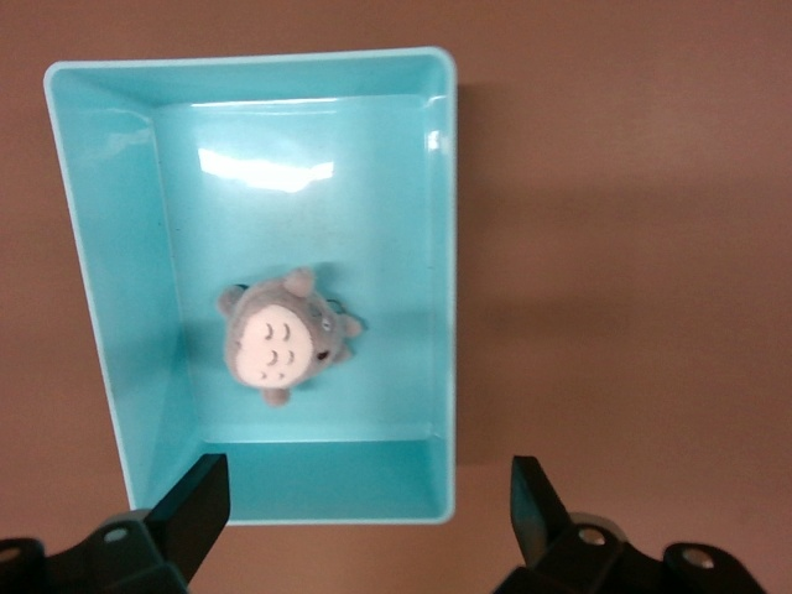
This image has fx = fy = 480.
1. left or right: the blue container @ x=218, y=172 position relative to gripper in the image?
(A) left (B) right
(A)
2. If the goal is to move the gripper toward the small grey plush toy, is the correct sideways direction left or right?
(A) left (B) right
(A)
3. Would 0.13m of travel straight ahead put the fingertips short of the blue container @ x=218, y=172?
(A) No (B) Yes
(B)
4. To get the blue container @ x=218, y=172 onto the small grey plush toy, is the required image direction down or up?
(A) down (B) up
(A)
